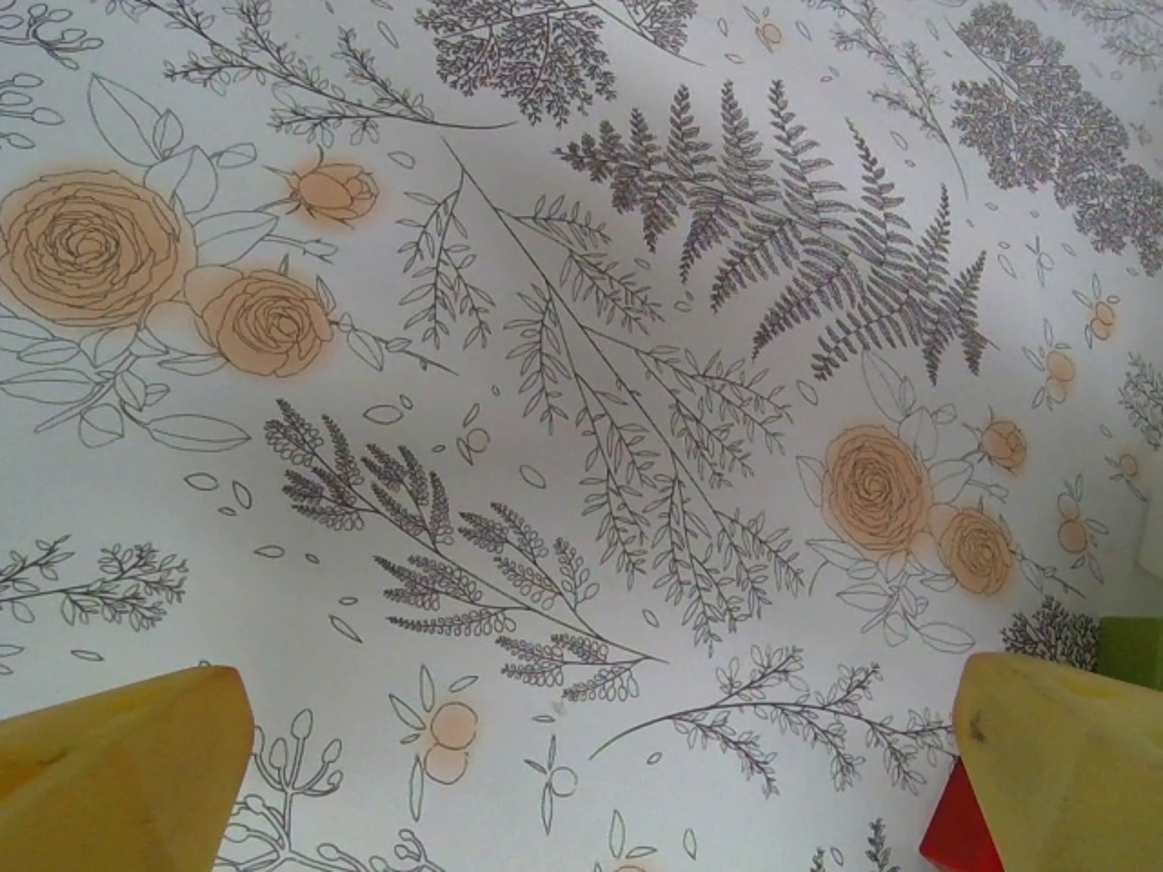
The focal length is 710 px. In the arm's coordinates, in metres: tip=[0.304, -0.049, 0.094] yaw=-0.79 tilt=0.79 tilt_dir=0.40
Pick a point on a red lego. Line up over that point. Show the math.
Red lego: at (958, 845)
Going straight down, the gripper lands at: (479, 670)
Gap right in the image ≈ 0.126 m
Gap up in the image ≈ -0.048 m
Image right, in the arm's axes = (cos(yaw), sin(yaw)) = (cos(-0.79), sin(-0.79)) = (0.704, -0.710)
Image up, in the arm's axes = (-sin(yaw), cos(yaw)) = (0.710, 0.704)
Move = gap right × image right + gap up × image up = 0.126 × (0.704, -0.710) + (-0.048) × (0.710, 0.704) = (0.055, -0.123) m
New position = tip + move = (0.304, -0.049) + (0.055, -0.123) = (0.359, -0.172) m
Distance to move = √(0.055² + (-0.123)²) = 0.135 m
Lined up before moving (within 0.02 m)? 0.135 ≥ 0.02, so no
